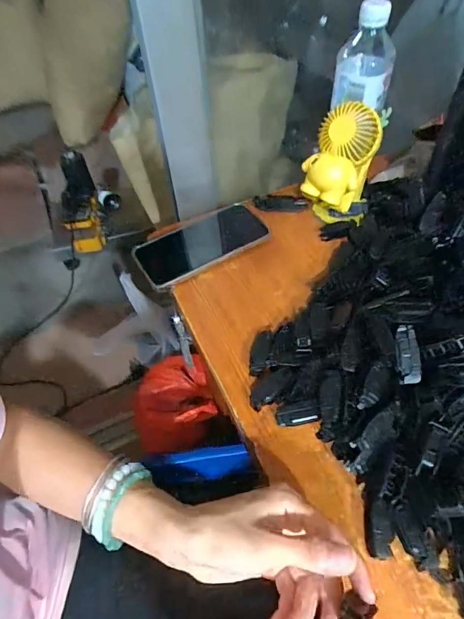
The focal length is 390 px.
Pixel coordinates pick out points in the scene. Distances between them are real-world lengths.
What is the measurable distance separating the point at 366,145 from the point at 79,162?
962 millimetres

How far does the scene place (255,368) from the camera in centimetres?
38.9

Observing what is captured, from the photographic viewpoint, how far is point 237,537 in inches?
9.57

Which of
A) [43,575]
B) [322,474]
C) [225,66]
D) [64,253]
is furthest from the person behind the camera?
[64,253]

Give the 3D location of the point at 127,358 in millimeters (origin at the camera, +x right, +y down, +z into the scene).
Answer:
(-292, 135, 1086)

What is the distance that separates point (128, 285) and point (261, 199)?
56.8 centimetres

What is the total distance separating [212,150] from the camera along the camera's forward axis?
2.879 ft

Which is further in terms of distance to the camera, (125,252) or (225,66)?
(125,252)

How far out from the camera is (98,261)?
1.336 m

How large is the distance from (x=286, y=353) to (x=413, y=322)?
11.7 cm

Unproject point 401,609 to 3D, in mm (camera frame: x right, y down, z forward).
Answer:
(117, 208, 270)

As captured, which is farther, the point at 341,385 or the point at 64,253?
the point at 64,253

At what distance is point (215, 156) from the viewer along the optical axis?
895mm

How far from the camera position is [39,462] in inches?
13.43

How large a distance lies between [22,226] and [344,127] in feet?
5.194

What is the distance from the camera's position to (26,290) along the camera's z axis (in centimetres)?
144.4

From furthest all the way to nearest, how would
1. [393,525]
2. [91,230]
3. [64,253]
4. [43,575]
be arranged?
[64,253], [91,230], [43,575], [393,525]

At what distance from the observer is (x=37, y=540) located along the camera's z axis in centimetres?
37.6

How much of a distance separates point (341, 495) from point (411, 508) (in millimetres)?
54

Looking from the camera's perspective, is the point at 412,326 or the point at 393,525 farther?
the point at 412,326

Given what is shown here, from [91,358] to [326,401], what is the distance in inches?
36.07

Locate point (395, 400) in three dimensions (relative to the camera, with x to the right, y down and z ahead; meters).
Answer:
(0.134, 0.075, 0.318)

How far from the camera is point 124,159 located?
65.0 centimetres
